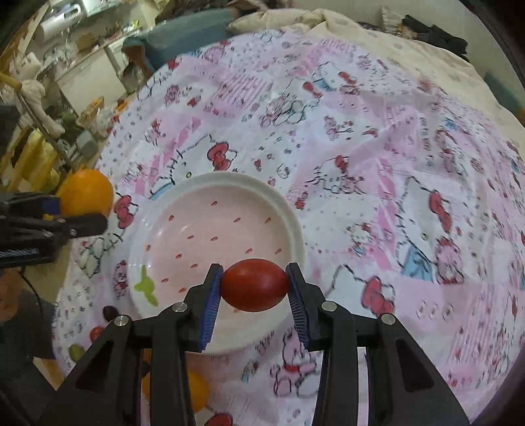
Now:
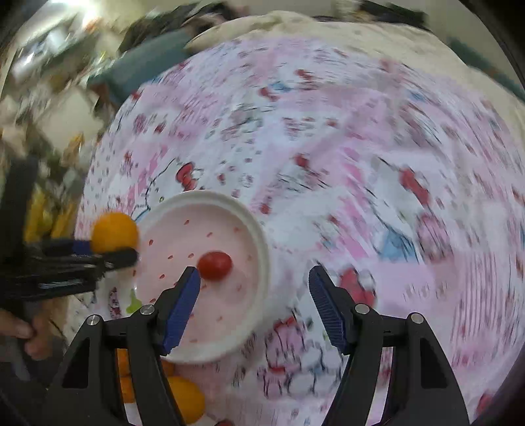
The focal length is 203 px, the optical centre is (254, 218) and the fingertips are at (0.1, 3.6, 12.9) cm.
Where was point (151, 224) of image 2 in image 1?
[174, 199]
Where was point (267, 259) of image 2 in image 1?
[301, 254]
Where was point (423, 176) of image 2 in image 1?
[447, 201]
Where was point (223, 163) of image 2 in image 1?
[260, 149]
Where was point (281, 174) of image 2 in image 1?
[319, 172]
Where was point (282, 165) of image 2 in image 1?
[320, 163]
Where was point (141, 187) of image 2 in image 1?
[167, 158]
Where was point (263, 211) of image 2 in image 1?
[298, 206]
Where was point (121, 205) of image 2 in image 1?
[142, 174]
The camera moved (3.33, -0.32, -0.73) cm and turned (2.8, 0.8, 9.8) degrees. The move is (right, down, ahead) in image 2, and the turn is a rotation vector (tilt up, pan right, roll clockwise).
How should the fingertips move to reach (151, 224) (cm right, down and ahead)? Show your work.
In image 1: (174, 199)
Lens distortion: too large to triangulate
Estimated depth ~ 24.7 cm
Right of the camera ~ -13.8 cm
Down from the camera ~ 0.8 cm
Offset = (right, down, depth) - fingertips = (-13.8, 0.8, 24.7) - (0.1, 3.6, 12.9) = (-13.9, -2.8, 11.8) cm
Would the fingertips close on that exact spot? no
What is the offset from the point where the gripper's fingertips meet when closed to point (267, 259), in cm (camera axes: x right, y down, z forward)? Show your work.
In image 1: (301, 254)
Lens distortion: small
With the camera's turn undone = (301, 254) rotated by (-2.8, -0.8, -9.8) degrees = (305, 256)
Shift in x = 305 - 267 = 38 px
Pixels from centre = 305 - 254 = 51 px
Depth = (focal length * move right - pixels from centre * move ahead) / shift = (203 * 3.33 - 51 * (-0.73)) / 38 = (675.99 - (-37.23)) / 38 = 713.22 / 38 = 18.8 cm
Right of the camera = (x - centre x) * depth / focal length = (267 - 254) * 18.8 / 203 = 1.2 cm
Down from the camera = (y - centre y) * depth / focal length = (259 - 218) * 18.8 / 203 = 3.8 cm
Offset = (right, down, depth) - fingertips = (1.2, 3.8, 18.8) - (0.1, 3.6, 12.9) = (1.1, 0.2, 5.9) cm
Would the fingertips close on that exact spot? no
